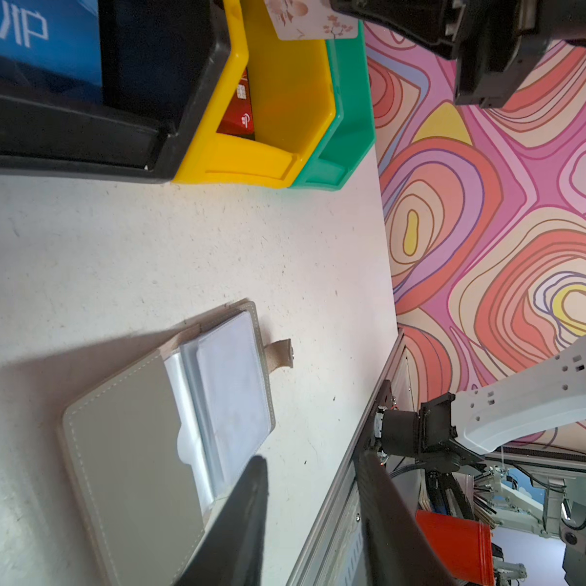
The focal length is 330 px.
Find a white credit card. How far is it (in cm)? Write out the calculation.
Location: (303, 23)
Endpoints: (271, 20), (356, 20)
Size in pixels = 356 − 271 = 85 px
True size ≈ 5.2 cm
Depth = focal length × true size ÷ size in pixels = 330 × 5.2 ÷ 85 = 20.2 cm
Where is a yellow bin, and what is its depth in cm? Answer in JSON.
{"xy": [289, 68], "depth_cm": 23.9}
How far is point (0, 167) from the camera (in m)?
0.10
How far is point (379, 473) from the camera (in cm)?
8.3
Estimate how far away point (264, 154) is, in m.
0.22
